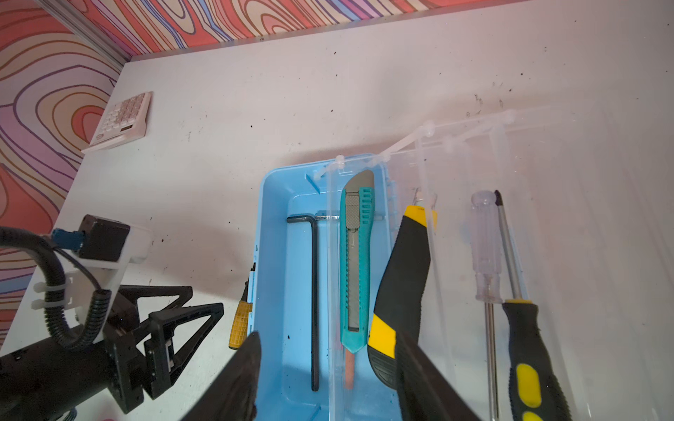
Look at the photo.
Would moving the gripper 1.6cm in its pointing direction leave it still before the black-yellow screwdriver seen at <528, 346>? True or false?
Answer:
True
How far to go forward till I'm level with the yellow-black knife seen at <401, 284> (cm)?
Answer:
~9.1cm
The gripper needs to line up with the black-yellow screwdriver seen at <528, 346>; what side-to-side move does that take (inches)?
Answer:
Right by 4.9in
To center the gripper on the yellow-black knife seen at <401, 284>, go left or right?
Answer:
Right
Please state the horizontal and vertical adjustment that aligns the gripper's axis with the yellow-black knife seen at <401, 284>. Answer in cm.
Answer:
Right by 6.9cm, down by 5.7cm
